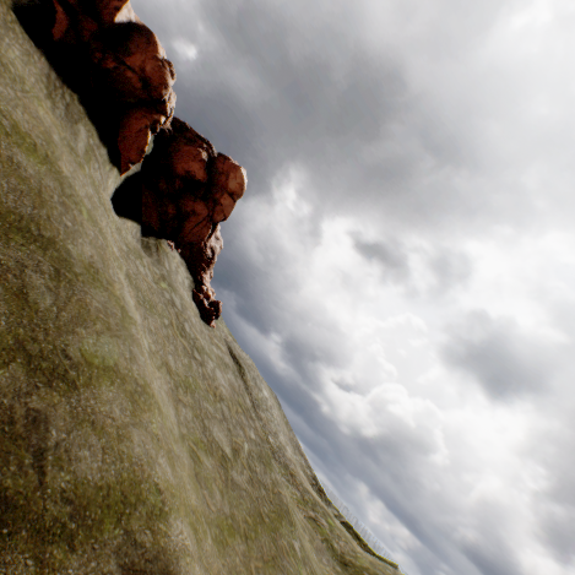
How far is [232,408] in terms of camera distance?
23.8 metres

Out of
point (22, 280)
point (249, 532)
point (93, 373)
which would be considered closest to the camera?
point (22, 280)

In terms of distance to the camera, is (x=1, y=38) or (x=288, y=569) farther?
(x=288, y=569)

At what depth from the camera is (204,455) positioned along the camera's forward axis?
17647mm

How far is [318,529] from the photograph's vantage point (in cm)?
3700

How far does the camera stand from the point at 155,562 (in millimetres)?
9318

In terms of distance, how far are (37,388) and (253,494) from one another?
1480cm

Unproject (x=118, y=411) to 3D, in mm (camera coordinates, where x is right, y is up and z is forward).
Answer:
(-4595, -3277, 10580)

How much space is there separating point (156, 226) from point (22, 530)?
2015cm

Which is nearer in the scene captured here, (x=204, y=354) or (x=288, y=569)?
(x=288, y=569)

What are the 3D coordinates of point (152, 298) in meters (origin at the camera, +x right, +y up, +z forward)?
(-7.00, -0.50, 19.83)

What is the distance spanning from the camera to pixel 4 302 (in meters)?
8.79

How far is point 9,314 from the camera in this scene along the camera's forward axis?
8.80 meters

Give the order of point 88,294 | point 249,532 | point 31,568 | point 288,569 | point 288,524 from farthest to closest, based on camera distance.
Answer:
point 288,524, point 288,569, point 249,532, point 88,294, point 31,568

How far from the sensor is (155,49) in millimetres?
19378

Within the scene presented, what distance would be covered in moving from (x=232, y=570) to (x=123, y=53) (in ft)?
76.6

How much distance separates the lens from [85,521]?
8263 millimetres

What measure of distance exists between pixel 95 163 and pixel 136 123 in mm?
3780

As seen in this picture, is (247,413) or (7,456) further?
(247,413)

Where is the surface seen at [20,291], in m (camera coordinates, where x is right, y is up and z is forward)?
(-6.56, -0.06, 9.28)

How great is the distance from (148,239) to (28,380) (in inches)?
644

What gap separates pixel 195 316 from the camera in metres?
26.4

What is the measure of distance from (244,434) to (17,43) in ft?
70.6
